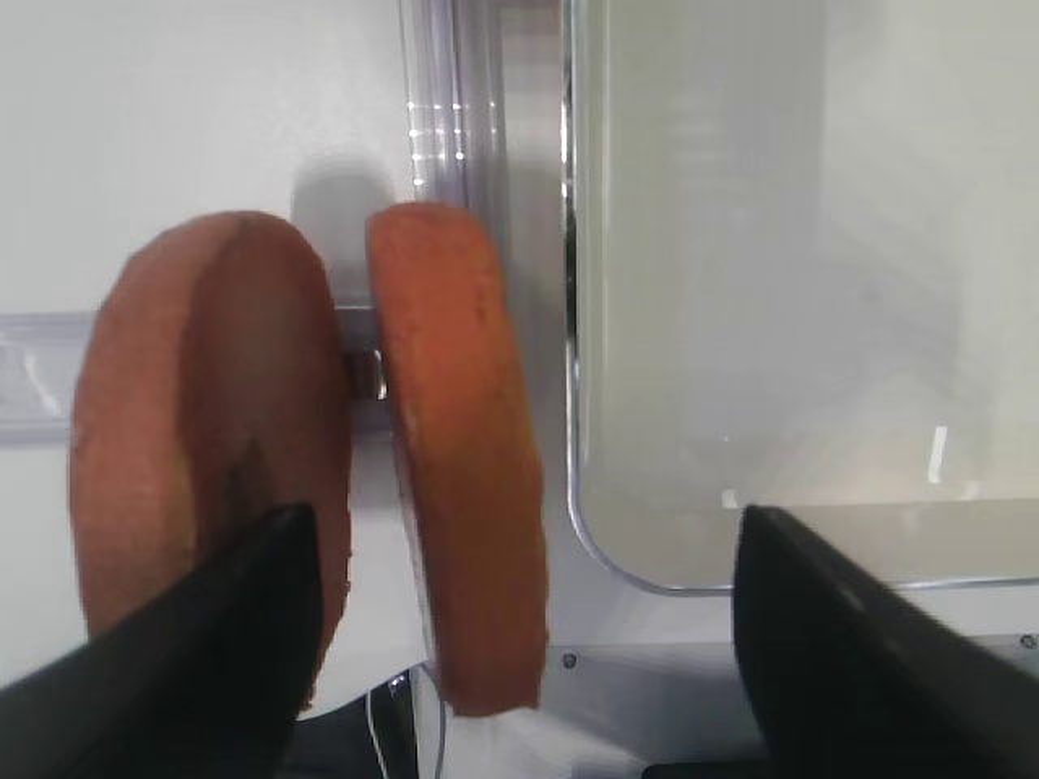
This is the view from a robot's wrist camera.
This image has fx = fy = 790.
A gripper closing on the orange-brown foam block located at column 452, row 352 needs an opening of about 2 cm.
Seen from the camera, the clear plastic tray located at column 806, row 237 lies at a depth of 19 cm.
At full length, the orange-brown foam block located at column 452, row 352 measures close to 8 cm.
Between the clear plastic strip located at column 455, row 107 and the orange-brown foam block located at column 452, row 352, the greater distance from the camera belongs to the clear plastic strip.
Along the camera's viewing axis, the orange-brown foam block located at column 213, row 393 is 12 cm out.
